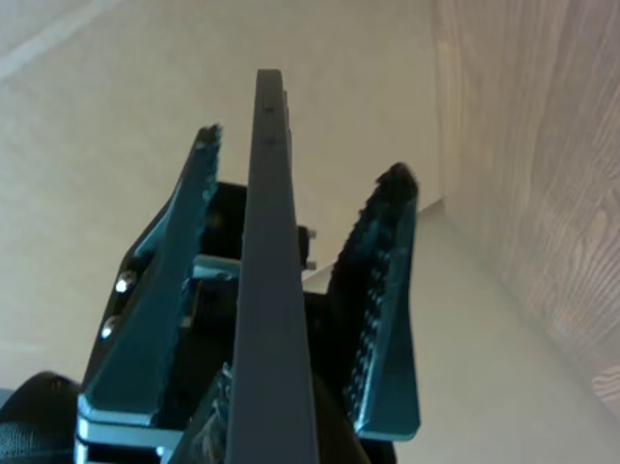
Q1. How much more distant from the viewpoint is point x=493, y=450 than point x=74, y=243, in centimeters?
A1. 32.9

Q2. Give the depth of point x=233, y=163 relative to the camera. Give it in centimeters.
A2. 58.1

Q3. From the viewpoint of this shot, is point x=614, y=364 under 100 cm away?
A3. Yes.

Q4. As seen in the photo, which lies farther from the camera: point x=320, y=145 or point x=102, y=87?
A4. point x=320, y=145

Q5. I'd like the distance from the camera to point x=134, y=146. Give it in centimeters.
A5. 48.1

